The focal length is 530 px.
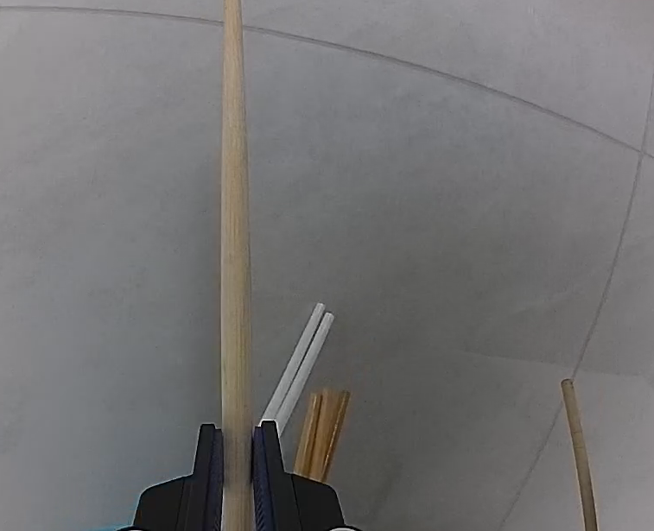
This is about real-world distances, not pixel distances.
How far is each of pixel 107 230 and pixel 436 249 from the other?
141 millimetres

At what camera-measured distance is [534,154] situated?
22.9 cm

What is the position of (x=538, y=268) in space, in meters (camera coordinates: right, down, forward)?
(0.104, -0.001, 0.245)

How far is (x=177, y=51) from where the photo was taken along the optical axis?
190 millimetres

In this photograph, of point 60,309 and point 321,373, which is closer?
point 60,309

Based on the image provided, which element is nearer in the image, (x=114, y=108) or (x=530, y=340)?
(x=114, y=108)

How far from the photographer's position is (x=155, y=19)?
7.26 inches

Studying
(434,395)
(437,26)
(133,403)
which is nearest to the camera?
(437,26)

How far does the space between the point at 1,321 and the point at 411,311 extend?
0.612 ft

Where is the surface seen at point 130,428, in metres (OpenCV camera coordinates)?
(-0.092, 0.077, 0.230)

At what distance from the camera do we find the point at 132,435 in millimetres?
231

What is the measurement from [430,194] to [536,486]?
0.19m

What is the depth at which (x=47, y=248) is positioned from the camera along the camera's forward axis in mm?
200

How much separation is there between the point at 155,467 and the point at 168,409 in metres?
0.04

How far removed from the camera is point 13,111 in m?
0.18

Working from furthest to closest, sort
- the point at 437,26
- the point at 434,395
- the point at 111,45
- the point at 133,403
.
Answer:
the point at 434,395 → the point at 133,403 → the point at 437,26 → the point at 111,45

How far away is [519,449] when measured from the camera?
0.28 metres

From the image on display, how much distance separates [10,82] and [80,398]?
14.6 cm

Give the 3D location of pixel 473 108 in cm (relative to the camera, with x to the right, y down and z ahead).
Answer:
(6.5, -6.8, 21.8)

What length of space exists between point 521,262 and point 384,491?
0.14 meters

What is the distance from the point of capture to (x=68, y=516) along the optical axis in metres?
0.24

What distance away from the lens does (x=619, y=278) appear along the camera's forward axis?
0.843ft

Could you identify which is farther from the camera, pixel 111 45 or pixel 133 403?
pixel 133 403
